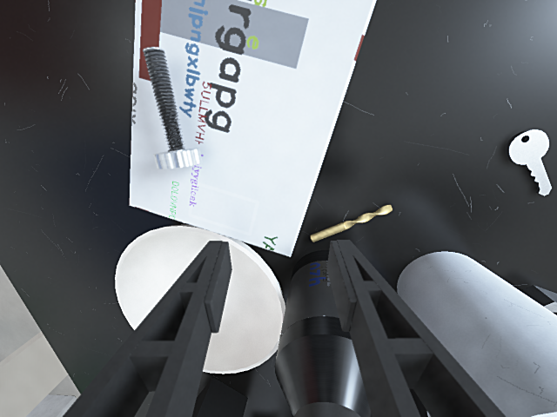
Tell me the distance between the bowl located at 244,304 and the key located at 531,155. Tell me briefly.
approx 8.6 inches
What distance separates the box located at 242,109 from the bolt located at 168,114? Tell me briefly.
Roughly 0.9 inches in a straight line.
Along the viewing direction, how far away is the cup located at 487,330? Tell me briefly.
Its depth is about 4.0 inches.
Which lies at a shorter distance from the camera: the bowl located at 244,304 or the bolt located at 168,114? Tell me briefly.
the bolt
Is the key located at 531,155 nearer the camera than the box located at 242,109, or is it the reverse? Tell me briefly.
Should be the box.
